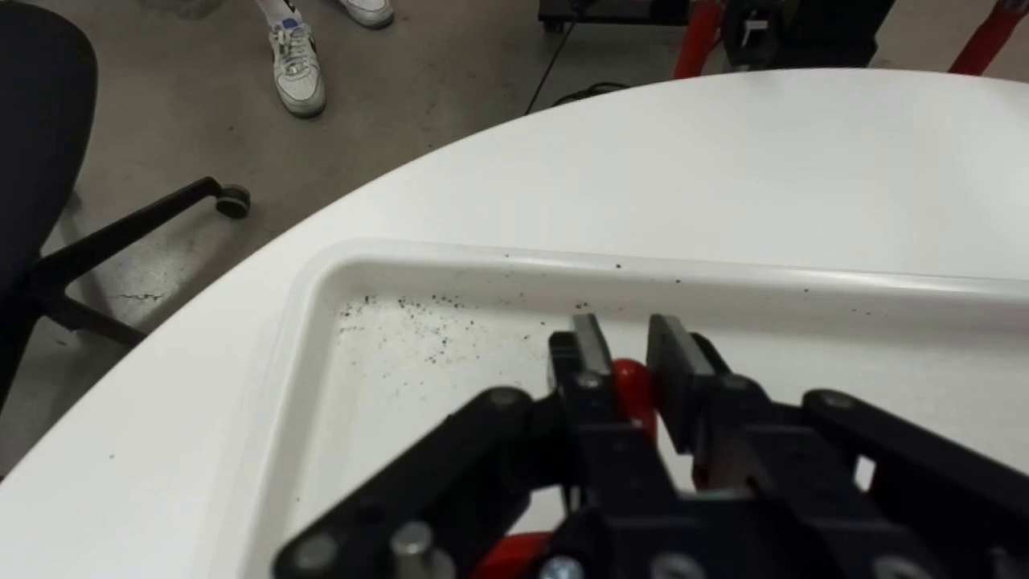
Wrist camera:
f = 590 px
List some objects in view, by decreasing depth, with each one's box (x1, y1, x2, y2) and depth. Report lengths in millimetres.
1. white sneaker: [269, 18, 326, 117]; 1282 mm
2. black office chair: [0, 1, 250, 409]; 695 mm
3. white plastic tray: [218, 241, 1029, 577]; 276 mm

